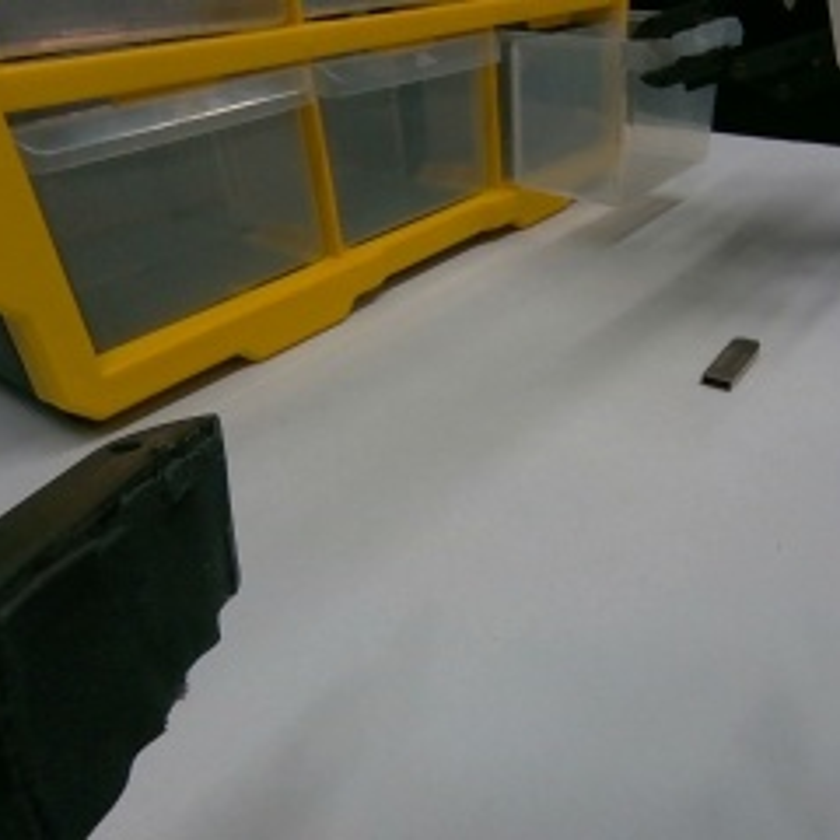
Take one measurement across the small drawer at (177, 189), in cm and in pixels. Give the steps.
Real size ≈ 7.7 cm
Edges: (160, 100), (200, 310)
Size in pixels = √((200 − 160)² + (310 − 100)²) = 214 px
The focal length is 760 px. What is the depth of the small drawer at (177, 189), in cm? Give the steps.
Distance from the camera = focal length × real size / size in pixels = 760 × 7.7 / 214 = 27.3 cm
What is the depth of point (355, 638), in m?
0.192
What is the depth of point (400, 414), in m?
0.281
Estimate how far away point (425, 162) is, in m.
0.380
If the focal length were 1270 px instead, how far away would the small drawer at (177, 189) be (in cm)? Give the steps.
Distance from the camera = focal length × real size / size in pixels = 1270 × 7.7 / 214 = 45.7 cm
